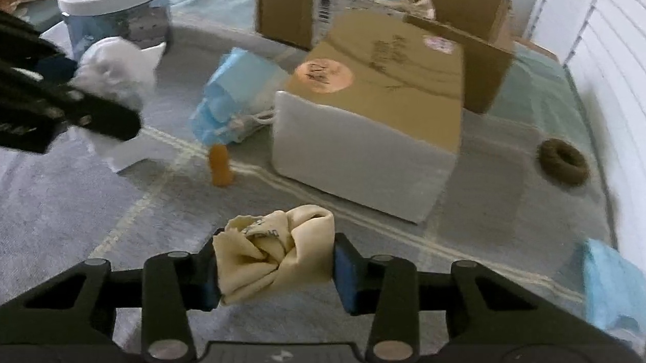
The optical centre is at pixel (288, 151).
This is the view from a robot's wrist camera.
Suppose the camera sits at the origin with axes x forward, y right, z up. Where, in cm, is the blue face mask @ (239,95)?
(22.1, -2.5, 3.4)
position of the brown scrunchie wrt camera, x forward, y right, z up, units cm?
(21.6, 19.9, -0.7)
